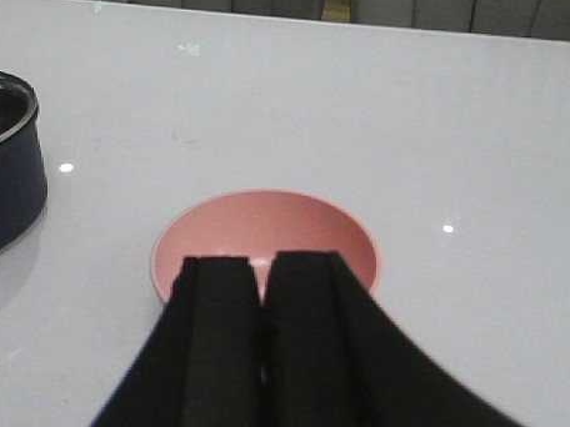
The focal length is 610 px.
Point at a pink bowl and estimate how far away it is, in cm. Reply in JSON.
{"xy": [253, 222], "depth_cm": 42.8}
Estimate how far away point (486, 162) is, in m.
0.566
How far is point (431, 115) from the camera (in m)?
0.650
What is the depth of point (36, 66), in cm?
77.8
